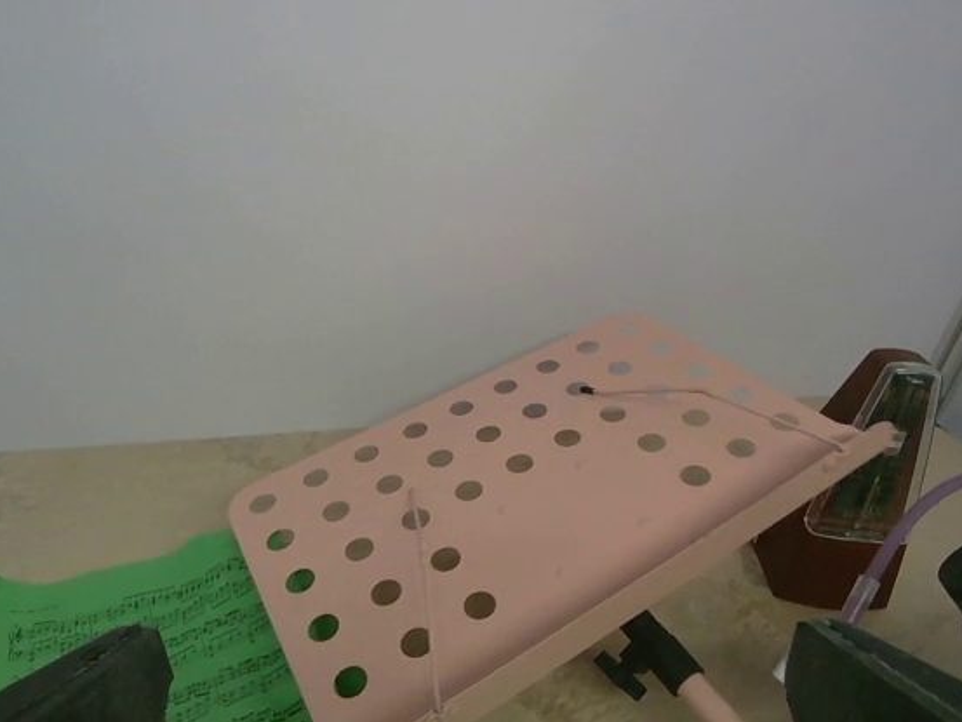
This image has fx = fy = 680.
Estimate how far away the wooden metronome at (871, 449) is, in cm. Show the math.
Real size ≈ 20.8 cm
Edges: (794, 600), (919, 356)
Size in the image = √((919 − 794)² + (600 − 356)²) = 274 px
Distance from the camera = focal length × real size ÷ size in the image = 680 × 20.8 ÷ 274 = 51.6 cm
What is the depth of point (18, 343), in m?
0.562
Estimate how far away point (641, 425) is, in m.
0.485
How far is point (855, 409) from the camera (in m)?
0.494
